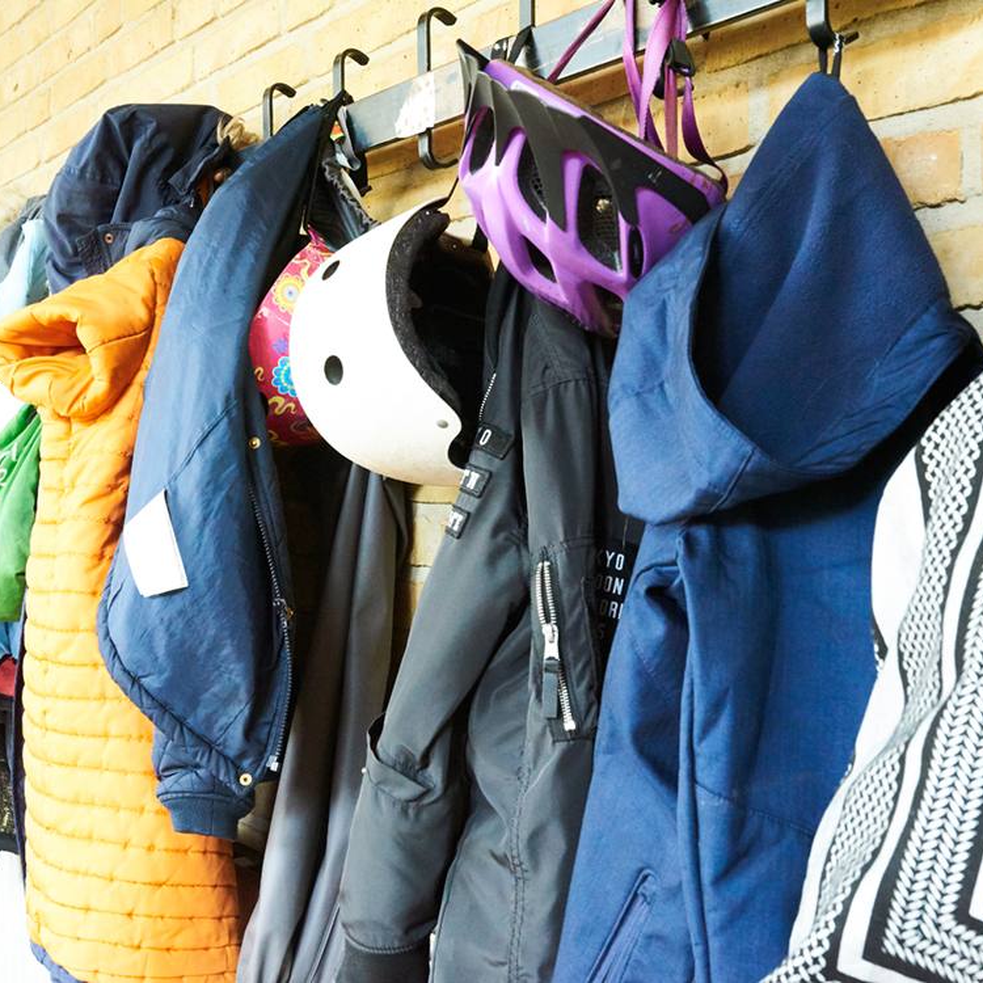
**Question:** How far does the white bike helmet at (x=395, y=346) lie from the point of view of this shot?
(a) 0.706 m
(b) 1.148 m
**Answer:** b

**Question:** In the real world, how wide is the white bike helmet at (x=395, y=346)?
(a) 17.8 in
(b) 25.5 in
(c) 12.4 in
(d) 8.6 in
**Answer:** d

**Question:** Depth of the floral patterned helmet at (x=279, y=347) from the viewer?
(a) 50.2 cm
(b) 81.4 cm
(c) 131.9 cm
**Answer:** c

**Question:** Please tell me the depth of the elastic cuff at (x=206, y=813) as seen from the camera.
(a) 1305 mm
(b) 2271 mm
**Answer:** a

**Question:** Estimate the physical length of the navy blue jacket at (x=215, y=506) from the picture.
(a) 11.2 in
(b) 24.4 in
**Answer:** b

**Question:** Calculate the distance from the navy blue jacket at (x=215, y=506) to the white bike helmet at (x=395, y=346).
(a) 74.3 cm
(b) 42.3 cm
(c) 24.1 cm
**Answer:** c

